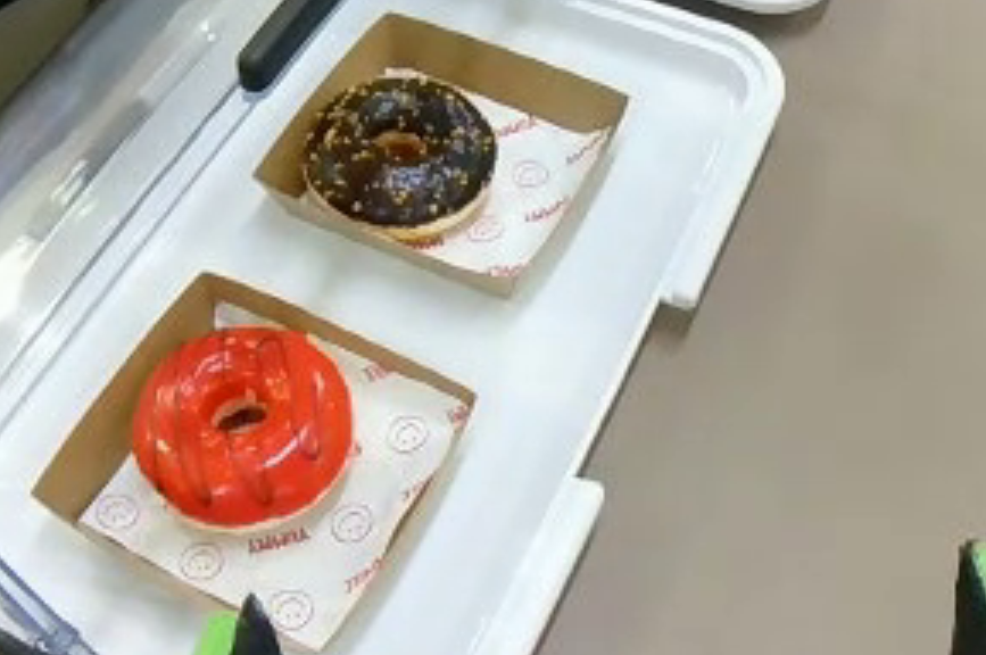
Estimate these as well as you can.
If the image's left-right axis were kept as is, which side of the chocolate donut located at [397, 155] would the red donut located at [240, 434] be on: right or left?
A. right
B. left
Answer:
B
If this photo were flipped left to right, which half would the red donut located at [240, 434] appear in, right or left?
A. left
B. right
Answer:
B
